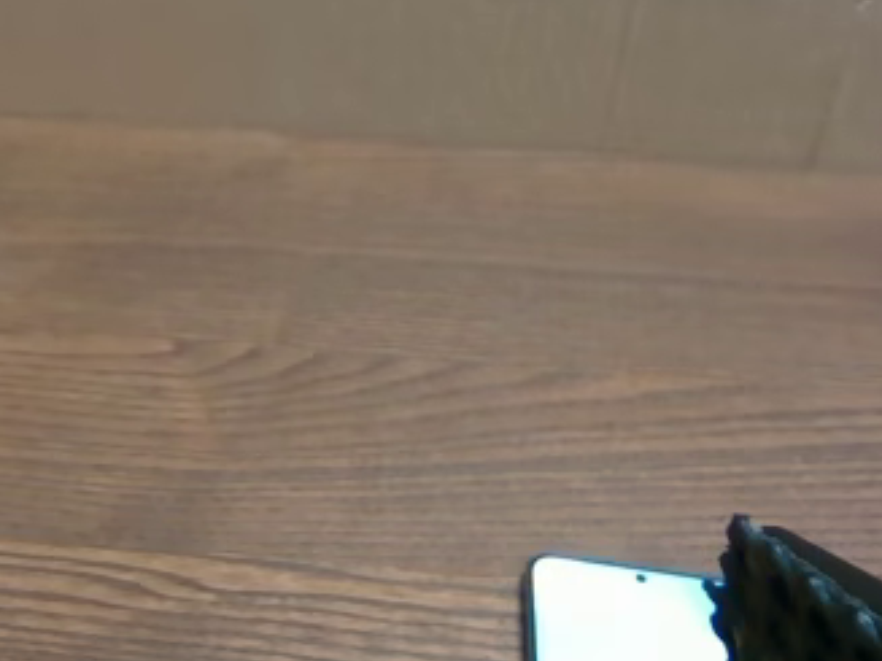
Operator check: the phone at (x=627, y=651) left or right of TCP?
right
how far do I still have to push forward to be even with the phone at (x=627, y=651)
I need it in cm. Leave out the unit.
11.8
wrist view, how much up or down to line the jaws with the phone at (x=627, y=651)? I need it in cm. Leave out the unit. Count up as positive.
-15.9
